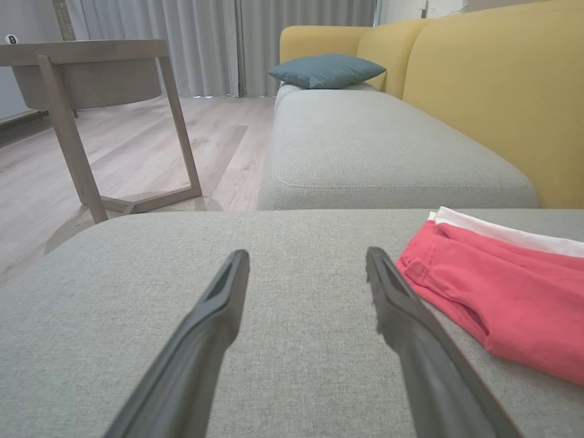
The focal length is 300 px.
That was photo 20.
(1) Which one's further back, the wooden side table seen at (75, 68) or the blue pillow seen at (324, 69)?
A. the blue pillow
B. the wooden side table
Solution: A. the blue pillow
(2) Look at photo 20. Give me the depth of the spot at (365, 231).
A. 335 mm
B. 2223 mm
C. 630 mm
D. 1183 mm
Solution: A. 335 mm
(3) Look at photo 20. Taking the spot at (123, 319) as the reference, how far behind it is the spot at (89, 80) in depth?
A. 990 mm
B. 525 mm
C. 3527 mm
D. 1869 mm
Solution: B. 525 mm
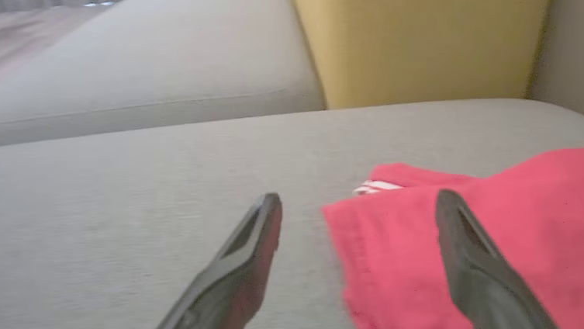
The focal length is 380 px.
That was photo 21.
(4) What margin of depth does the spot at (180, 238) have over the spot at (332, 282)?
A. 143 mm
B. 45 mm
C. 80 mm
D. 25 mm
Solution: B. 45 mm
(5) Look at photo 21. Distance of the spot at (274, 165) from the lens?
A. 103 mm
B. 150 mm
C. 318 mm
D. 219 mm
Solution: C. 318 mm
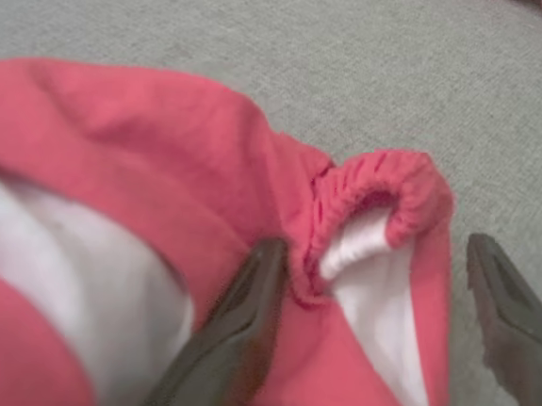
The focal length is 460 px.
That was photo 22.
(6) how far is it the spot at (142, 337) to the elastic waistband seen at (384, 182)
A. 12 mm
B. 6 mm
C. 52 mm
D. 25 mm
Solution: C. 52 mm
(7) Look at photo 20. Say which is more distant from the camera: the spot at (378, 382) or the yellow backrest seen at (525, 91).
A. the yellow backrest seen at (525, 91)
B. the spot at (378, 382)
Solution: A. the yellow backrest seen at (525, 91)
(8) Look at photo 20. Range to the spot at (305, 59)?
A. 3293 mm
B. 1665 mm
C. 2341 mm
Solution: B. 1665 mm
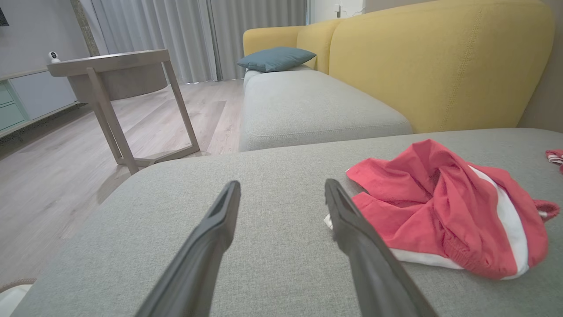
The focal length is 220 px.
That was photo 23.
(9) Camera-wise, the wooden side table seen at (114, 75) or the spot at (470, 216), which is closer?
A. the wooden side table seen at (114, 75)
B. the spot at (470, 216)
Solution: B. the spot at (470, 216)
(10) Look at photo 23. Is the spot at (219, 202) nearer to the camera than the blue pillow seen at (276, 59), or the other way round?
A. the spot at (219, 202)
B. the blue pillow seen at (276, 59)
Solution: A. the spot at (219, 202)
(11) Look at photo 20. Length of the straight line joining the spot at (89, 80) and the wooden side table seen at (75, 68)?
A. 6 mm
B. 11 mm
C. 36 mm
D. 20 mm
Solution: C. 36 mm
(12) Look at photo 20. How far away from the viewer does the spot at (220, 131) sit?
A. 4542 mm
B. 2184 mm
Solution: B. 2184 mm
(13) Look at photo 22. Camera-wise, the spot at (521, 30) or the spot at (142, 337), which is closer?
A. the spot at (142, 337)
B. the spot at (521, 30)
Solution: A. the spot at (142, 337)
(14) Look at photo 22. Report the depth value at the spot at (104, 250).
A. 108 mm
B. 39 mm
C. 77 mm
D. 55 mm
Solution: C. 77 mm
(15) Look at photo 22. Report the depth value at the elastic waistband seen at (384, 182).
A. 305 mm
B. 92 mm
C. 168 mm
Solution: B. 92 mm
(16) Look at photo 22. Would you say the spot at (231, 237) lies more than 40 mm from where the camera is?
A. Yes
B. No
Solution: A. Yes
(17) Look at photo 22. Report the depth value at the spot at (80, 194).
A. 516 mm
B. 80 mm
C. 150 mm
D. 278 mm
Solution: B. 80 mm
